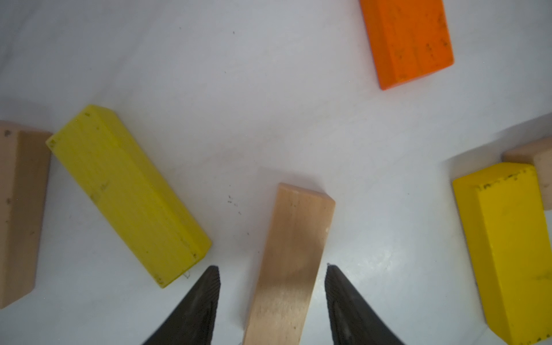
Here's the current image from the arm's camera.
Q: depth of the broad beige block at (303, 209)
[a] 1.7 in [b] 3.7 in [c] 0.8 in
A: b
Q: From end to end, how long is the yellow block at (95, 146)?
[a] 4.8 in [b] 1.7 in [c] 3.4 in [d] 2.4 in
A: c
